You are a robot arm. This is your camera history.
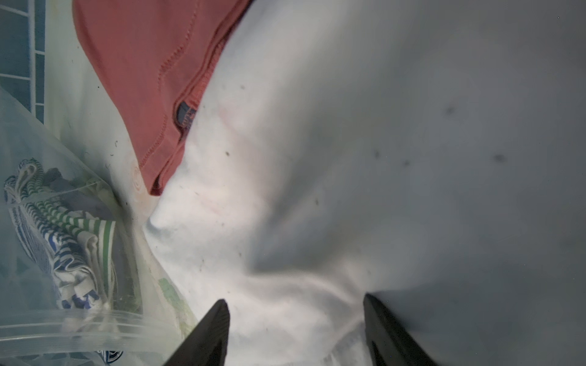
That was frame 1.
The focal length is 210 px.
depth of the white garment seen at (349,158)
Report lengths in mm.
83
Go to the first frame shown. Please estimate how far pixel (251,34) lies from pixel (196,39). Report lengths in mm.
34
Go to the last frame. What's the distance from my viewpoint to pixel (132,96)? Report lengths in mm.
147
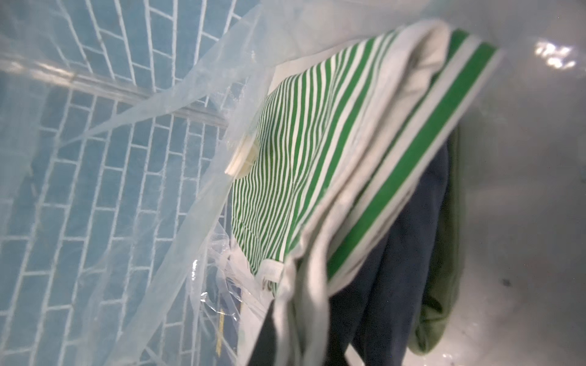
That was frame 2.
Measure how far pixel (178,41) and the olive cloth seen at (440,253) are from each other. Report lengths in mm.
516
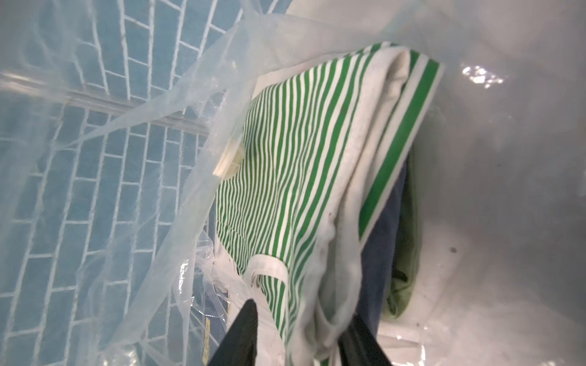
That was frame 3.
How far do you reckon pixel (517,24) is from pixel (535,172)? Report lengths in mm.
72
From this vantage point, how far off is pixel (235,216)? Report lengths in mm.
244
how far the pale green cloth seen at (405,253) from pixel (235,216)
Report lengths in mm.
181
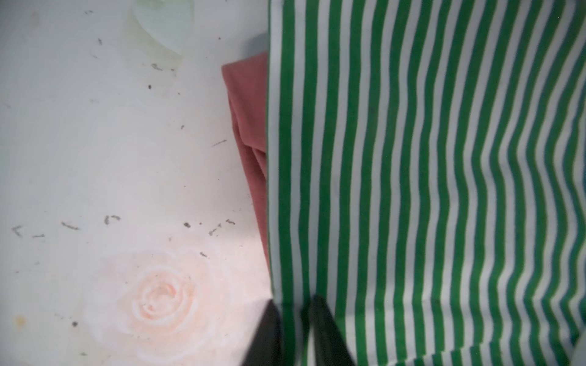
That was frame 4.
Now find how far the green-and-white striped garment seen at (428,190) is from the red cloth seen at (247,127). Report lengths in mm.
98
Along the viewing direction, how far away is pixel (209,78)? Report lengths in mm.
120
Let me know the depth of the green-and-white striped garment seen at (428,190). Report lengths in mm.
108
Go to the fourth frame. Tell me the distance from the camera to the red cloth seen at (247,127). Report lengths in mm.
98
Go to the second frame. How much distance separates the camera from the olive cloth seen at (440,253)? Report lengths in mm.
111
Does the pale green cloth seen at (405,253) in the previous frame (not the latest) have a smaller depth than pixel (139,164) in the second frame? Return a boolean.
True
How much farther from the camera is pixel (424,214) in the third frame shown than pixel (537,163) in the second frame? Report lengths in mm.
40
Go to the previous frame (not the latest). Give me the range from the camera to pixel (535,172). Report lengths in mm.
94
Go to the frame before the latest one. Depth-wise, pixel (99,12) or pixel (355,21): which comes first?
pixel (355,21)
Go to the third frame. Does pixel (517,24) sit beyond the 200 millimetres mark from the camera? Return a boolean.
False
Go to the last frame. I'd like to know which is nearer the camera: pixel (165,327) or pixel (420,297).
pixel (420,297)
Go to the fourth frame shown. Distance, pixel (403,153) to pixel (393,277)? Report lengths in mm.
61
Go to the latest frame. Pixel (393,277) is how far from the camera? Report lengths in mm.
110
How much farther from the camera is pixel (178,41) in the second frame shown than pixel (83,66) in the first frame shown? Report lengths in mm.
140
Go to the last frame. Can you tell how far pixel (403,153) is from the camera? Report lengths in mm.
106
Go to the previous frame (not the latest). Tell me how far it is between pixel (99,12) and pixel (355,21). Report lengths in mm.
415
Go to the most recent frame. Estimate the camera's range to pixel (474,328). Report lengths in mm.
111
